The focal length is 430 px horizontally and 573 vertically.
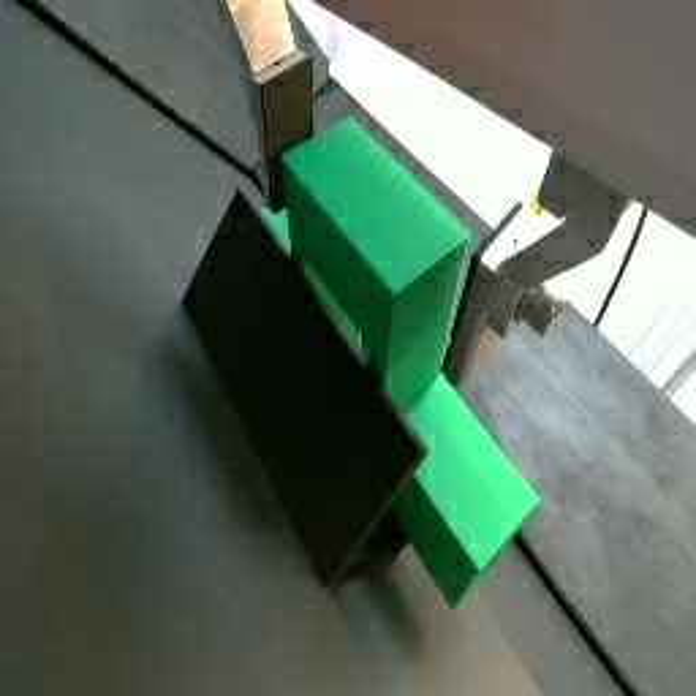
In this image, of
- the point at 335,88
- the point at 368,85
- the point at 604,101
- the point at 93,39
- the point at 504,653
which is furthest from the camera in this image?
the point at 368,85

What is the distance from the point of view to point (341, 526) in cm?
14.0

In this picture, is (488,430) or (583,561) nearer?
(583,561)

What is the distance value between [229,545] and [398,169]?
0.103m

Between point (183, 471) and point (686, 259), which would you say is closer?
point (183, 471)

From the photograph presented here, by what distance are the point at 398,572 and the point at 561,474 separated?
229 mm

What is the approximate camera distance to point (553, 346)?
1.345 feet

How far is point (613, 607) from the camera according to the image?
0.298 m

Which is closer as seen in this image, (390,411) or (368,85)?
(390,411)

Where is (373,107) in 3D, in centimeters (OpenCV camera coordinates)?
(5.6, -30.0, 69.5)

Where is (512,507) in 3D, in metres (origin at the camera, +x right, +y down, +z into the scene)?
(0.060, 0.041, 0.147)

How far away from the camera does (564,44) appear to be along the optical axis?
58mm

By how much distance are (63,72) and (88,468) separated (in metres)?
0.280

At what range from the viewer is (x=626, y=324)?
1.674ft

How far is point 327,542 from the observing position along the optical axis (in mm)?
142

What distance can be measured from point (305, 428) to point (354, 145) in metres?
0.077

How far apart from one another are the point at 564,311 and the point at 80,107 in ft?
1.437

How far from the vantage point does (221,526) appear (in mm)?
126

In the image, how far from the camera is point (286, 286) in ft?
0.541

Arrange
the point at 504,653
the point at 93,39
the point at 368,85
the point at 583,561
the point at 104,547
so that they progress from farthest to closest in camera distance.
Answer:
the point at 368,85 > the point at 93,39 > the point at 583,561 > the point at 504,653 > the point at 104,547

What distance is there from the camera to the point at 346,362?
146 mm

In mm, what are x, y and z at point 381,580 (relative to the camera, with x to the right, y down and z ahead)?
(17, 68, 167)

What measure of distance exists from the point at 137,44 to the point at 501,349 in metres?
0.401
